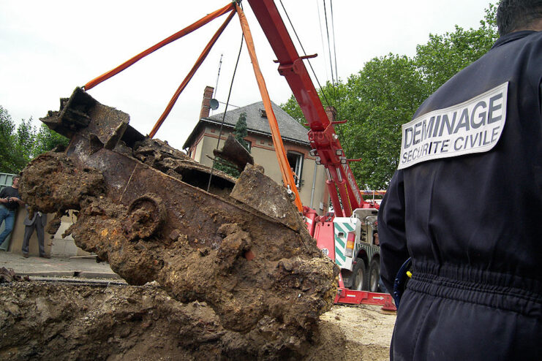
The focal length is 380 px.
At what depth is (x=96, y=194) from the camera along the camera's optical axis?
11.2 feet

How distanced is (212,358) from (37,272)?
3.33 meters

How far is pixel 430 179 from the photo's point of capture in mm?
1367

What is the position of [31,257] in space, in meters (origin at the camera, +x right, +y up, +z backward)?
(-5.10, -1.64, -8.17)

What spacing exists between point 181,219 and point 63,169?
136 centimetres

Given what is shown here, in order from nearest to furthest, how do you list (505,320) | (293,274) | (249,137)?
(505,320) < (293,274) < (249,137)

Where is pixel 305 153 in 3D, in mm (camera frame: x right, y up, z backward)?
(2181, 1740, -24328)

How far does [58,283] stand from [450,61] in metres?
30.0

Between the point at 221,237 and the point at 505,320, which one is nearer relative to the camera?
the point at 505,320

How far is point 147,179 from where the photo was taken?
3.28 meters

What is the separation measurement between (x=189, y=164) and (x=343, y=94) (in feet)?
121

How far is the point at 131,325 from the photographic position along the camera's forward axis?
3.64 m

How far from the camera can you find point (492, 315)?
107 centimetres

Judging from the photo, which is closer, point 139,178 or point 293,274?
point 293,274

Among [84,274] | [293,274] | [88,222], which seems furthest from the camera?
[84,274]

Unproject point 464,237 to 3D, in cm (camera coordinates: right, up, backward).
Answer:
(60, -17, -118)

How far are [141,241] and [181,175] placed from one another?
0.69 m

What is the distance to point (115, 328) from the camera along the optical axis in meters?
3.53

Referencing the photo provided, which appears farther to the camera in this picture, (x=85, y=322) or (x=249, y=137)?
(x=249, y=137)

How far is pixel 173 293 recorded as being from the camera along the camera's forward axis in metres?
2.79

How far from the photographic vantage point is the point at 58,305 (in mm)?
3402

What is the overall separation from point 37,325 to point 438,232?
330 cm

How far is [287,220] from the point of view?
2836 mm
